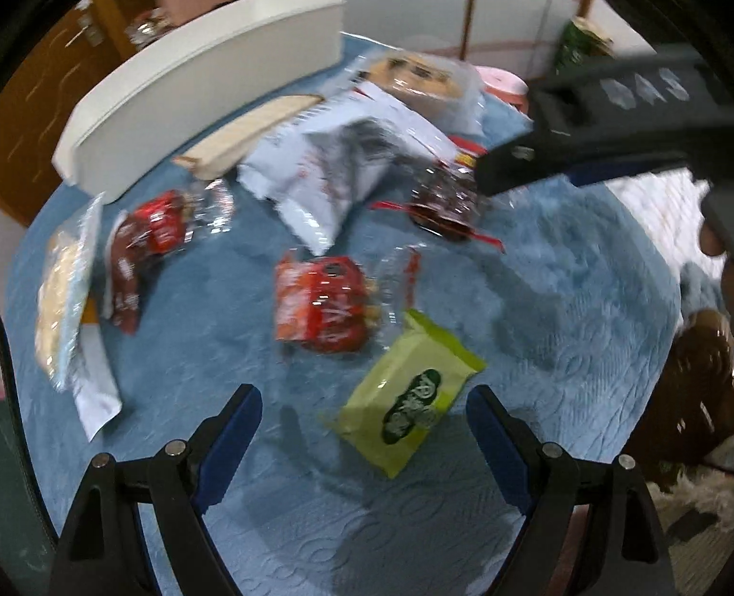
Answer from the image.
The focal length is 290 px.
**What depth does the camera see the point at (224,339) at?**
6.0 inches

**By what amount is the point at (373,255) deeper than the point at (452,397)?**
1.6 inches

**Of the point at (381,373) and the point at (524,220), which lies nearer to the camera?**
the point at (381,373)

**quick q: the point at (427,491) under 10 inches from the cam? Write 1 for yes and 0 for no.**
1

